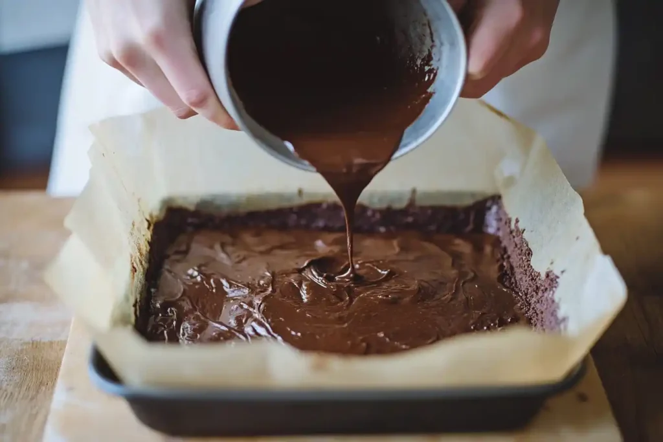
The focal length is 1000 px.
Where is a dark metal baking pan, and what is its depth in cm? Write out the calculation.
Position in the image: (331, 408)
Endpoints: (92, 381), (570, 387)
Size in pixels = √((570 − 92)² + (387 − 381)²) = 478 px
Actual size ≈ 22.4 cm
Depth = focal length × actual size / size in pixels = 1000 × 22.4 / 478 = 46.9 cm
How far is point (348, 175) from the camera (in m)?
0.535
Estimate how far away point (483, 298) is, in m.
0.583
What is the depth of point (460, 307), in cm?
57.5
